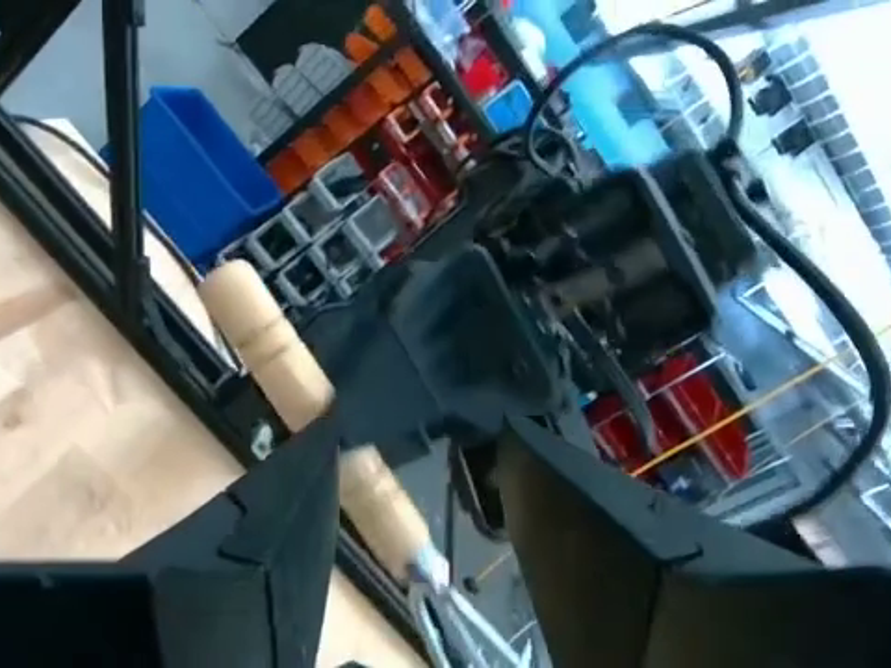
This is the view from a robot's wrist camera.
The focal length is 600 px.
axial distance tip to the round wooden handle ... 5.2 cm.
the round wooden handle horizontal offset from tool tip ... 3.1 cm left.
